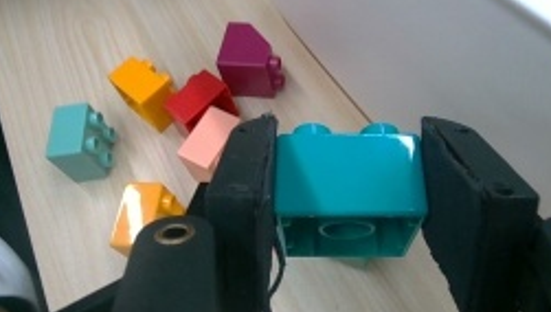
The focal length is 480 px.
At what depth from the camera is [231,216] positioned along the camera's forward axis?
7.4 cm

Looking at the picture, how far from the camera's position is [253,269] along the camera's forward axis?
0.252ft

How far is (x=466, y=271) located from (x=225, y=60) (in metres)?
0.209

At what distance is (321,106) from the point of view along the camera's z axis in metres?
0.278

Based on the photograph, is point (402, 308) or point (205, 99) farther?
point (205, 99)

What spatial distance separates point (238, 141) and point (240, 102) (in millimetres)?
199

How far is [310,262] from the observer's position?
0.237m

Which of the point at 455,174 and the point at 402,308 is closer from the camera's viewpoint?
the point at 455,174

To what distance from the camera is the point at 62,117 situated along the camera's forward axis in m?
0.262

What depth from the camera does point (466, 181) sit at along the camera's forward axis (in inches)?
3.01

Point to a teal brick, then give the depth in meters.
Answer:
(350,187), 0.096 meters

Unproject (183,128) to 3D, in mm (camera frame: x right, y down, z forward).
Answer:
(-49, -15, 258)

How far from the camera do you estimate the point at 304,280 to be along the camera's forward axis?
0.767 feet

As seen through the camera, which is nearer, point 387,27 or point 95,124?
point 387,27

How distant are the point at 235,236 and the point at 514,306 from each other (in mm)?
46

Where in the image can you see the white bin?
(545, 3)

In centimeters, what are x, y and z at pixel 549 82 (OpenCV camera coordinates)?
(7.0, -1.9, 11.5)

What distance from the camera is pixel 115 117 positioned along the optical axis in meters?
0.297

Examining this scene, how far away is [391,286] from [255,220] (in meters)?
0.170
